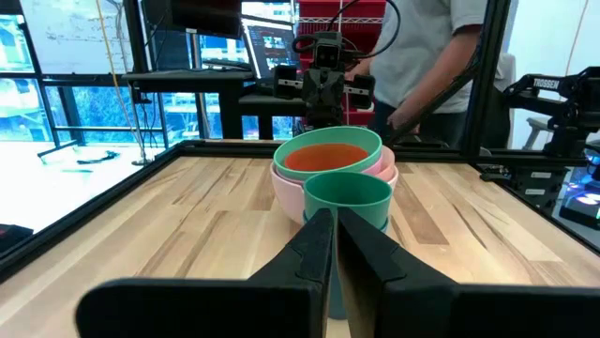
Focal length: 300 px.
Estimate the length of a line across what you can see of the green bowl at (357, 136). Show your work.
True span ≈ 15.0 cm
Edge pixels: (274, 160), (381, 144)
Span in the image = √((381 − 274)² + (160 − 144)²) = 108 px
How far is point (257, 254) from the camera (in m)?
0.394
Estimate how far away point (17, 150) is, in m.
3.391
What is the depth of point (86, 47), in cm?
287.4
